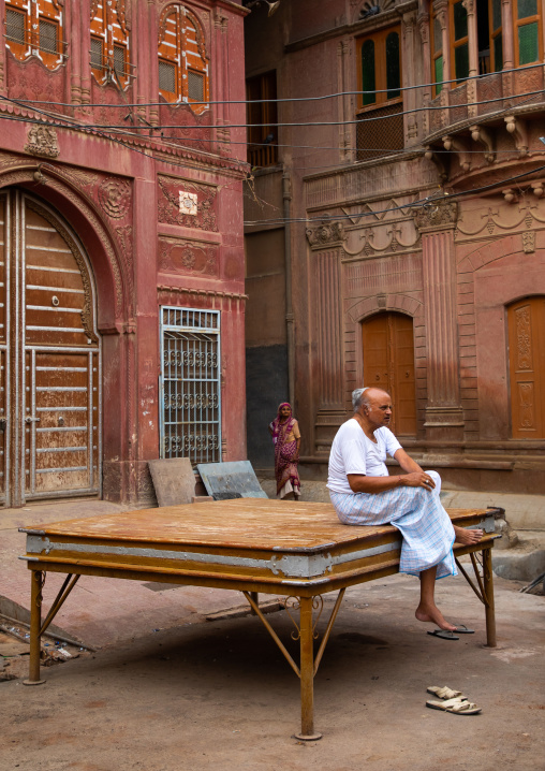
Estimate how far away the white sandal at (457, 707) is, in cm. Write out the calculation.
Edge pixels: (425, 705), (480, 707)
Actual size ≈ 29.1 cm
Size in the image = sqrt((480 - 425)^2 + (707 - 705)^2) = 55 px
Focal length ≈ 830 px
Depth = focal length * actual size / size in the image = 830 * 29.1 / 55 = 439.1 cm
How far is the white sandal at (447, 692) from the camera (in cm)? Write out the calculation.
Edge pixels: (427, 692), (462, 693)
Actual size ≈ 19.4 cm
Size in the image = sqrt((462 - 427)^2 + (693 - 692)^2) = 35 px
Depth = focal length * actual size / size in the image = 830 * 19.4 / 35 = 460.1 cm
